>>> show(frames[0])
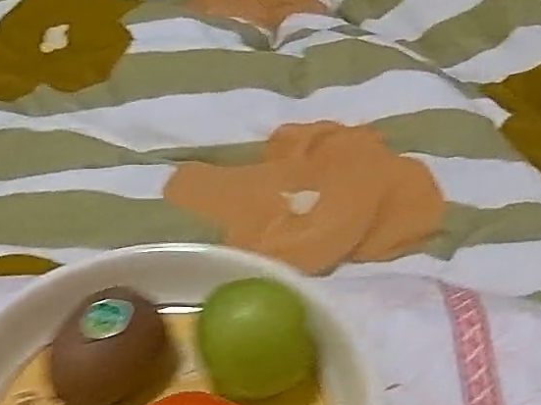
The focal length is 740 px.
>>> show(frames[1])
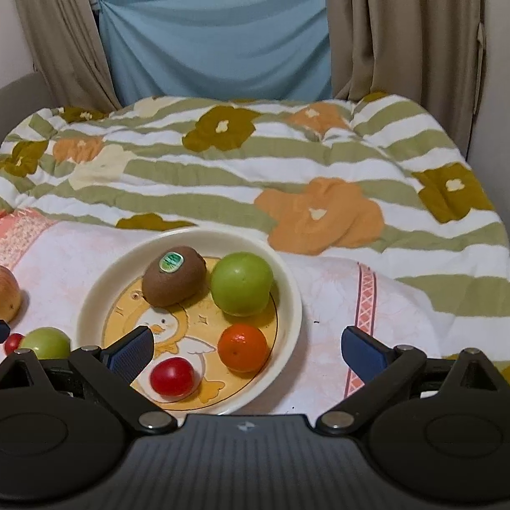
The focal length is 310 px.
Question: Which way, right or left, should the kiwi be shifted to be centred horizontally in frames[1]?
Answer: right

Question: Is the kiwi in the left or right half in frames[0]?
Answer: left

